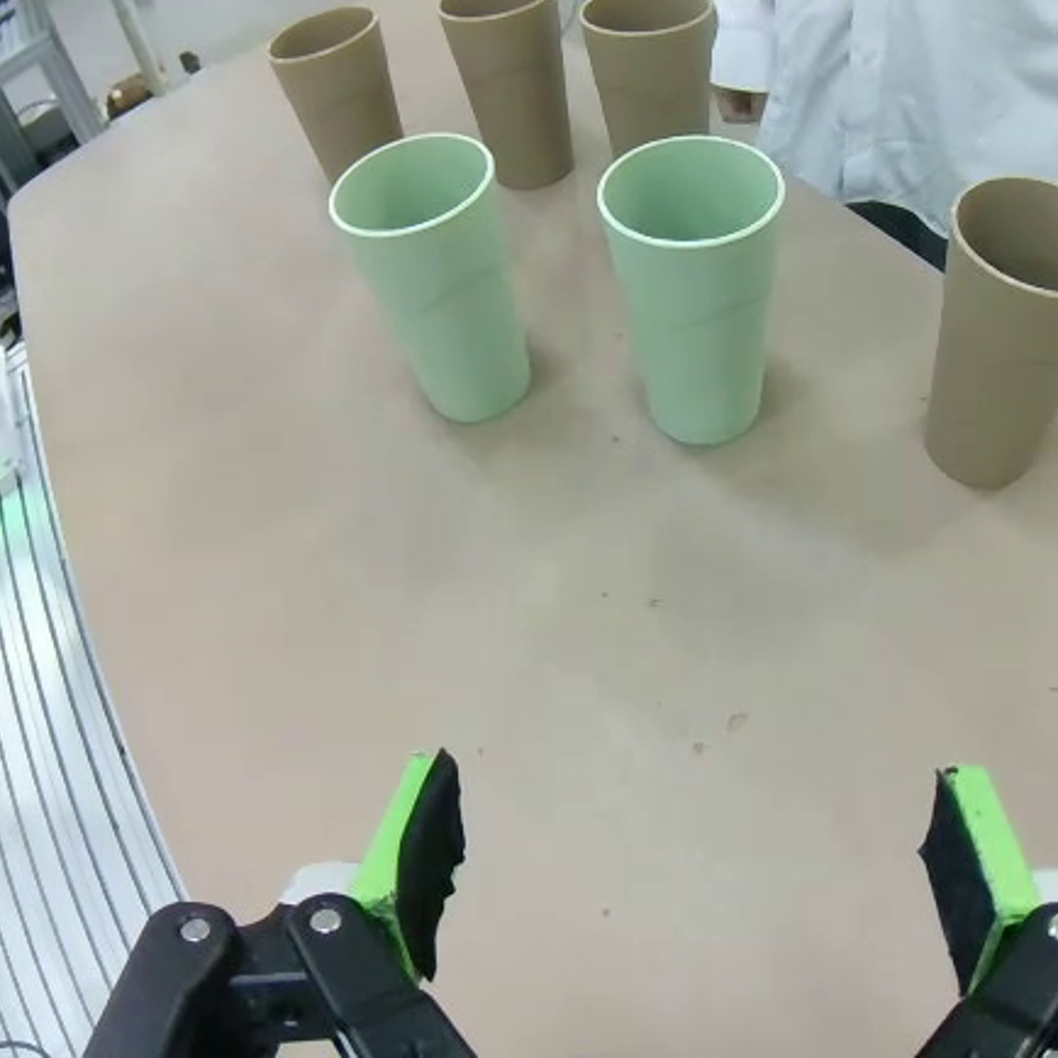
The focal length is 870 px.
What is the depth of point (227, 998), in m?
0.08
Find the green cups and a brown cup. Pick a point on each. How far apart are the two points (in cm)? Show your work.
Green cups: at (432, 274), depth ≈ 42.8 cm
Brown cup: at (1027, 327), depth ≈ 35.6 cm
Difference across the image ≈ 28.0 cm
Depth difference = 42.8 - 35.6 = 7.2 cm
Total distance = √(difference across the image² + depth difference²) = √(28.0² + 7.2²) = 28.9 cm
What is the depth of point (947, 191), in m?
0.68
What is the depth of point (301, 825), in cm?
40.8
